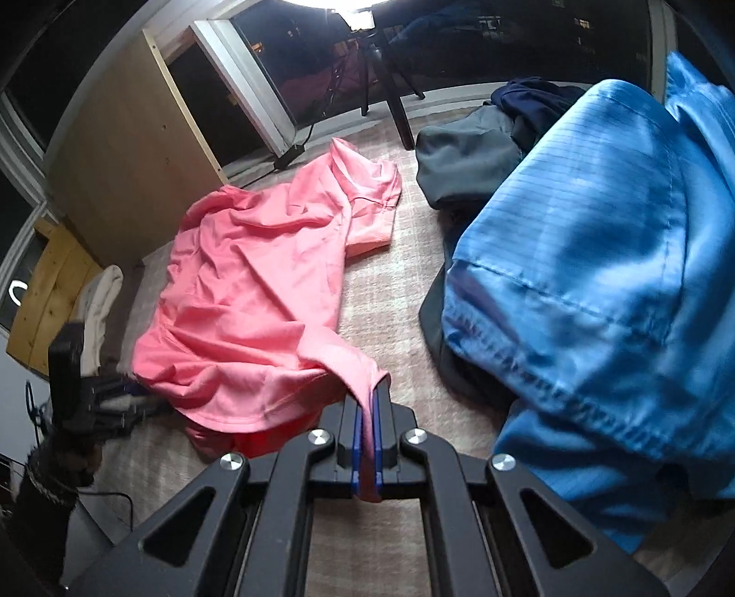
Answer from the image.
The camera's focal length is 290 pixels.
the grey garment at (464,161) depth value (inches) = 8.3
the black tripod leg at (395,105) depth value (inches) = 13.1
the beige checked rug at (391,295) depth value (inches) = 10.5
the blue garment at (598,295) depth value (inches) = 3.8
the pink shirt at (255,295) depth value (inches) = 11.6
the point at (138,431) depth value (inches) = 11.5
